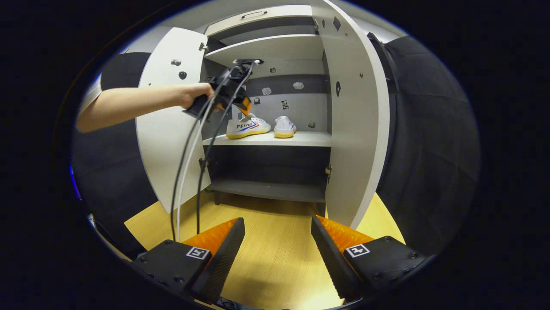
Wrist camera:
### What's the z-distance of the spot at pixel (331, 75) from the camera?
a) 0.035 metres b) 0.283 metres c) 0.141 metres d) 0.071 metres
b

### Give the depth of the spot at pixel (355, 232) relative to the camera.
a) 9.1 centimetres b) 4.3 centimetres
a

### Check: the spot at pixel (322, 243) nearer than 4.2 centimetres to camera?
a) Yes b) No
b

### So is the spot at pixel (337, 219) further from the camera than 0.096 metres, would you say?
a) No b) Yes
b

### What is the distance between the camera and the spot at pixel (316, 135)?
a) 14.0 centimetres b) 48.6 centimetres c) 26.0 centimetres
b

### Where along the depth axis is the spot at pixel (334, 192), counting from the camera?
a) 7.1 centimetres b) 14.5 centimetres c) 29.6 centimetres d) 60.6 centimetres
c

